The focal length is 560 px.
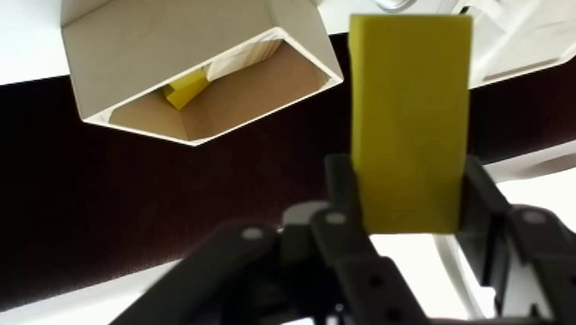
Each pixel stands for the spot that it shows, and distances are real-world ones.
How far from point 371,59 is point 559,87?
4.632ft

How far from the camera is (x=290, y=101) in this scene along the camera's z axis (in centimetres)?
42.0

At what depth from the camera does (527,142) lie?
131.7 centimetres

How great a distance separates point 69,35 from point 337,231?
277mm

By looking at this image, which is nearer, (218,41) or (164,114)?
(218,41)

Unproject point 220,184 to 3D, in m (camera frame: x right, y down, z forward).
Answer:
(-0.114, 0.037, 0.960)

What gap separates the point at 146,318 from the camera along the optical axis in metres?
0.095

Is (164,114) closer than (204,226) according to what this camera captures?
Yes

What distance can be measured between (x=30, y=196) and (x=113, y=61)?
604 millimetres

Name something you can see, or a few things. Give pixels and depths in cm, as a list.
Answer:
- yellow block (410,110): 14.3 cm

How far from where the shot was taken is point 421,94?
14.2 centimetres

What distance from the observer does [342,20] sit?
0.470 m

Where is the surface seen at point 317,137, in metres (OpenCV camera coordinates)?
(0.054, -0.047, 1.040)

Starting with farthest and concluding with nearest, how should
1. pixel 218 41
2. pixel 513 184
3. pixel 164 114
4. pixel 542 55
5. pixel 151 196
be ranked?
pixel 513 184, pixel 151 196, pixel 542 55, pixel 164 114, pixel 218 41

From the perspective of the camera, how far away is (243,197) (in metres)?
0.974

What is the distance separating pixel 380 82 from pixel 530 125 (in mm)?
1310

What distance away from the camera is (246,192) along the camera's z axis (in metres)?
0.978

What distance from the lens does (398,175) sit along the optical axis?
14.8 cm
